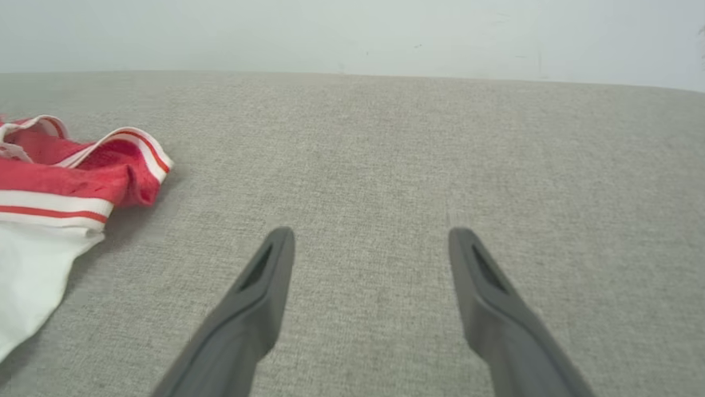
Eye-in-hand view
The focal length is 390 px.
Say which is nearer to the lens: point 2,140 or point 416,305. Reply in plain English.
Point 416,305, I think.
Which is at less depth: point 503,157 or point 514,117? Reply in plain English.
Going with point 503,157.
Could you estimate how far point 509,57 is from the camera? Reply in plain English.
53.0 cm.
